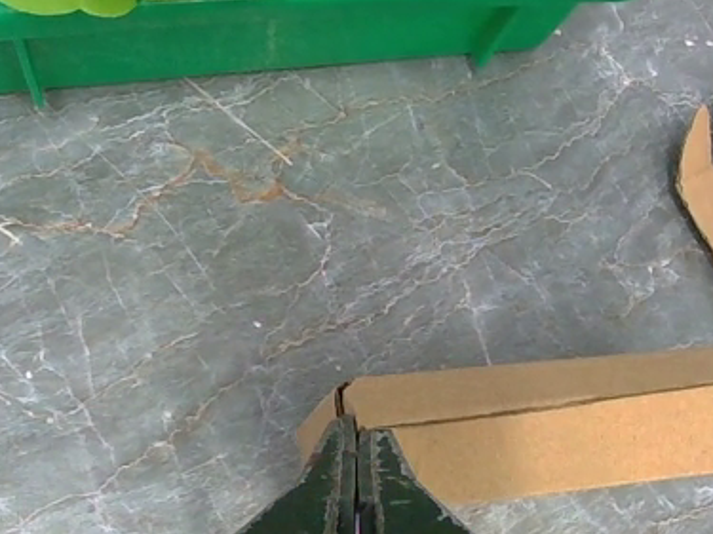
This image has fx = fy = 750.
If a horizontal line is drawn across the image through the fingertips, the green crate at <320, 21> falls above it.
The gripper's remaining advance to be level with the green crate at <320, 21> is 5 inches.
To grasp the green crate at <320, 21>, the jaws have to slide left.
